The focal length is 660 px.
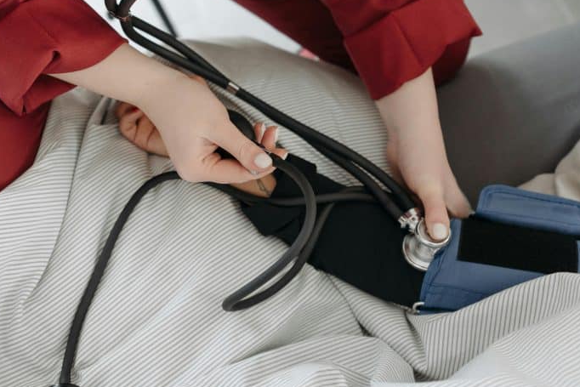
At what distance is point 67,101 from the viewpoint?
87 cm

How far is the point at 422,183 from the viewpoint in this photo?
80 cm

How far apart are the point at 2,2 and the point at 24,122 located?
5.7 inches

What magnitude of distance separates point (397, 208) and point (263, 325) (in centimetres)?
20

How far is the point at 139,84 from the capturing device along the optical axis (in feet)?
2.54

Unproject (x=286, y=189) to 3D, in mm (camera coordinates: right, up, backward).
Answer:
(-5, 5, -786)

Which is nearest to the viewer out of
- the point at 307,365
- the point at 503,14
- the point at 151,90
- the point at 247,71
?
the point at 307,365

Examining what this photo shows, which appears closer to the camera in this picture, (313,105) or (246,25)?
(313,105)

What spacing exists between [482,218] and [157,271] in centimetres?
38

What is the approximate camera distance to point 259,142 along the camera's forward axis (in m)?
0.72

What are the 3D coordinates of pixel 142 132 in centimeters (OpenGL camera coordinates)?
(-19, 8, -83)

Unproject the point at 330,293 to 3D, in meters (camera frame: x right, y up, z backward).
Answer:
(0.05, -0.12, -0.78)

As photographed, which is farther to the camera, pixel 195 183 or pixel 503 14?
pixel 503 14

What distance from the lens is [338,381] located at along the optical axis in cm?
63

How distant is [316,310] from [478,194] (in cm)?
34

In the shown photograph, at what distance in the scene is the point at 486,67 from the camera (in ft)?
3.37

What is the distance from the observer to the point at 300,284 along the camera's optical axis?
76 centimetres

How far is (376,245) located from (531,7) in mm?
965

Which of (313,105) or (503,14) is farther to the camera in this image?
(503,14)

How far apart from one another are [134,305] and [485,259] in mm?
394

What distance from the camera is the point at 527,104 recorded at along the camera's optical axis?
97cm

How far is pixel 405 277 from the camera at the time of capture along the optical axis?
2.48 feet

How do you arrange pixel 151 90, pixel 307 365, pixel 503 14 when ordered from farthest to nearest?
pixel 503 14 > pixel 151 90 > pixel 307 365
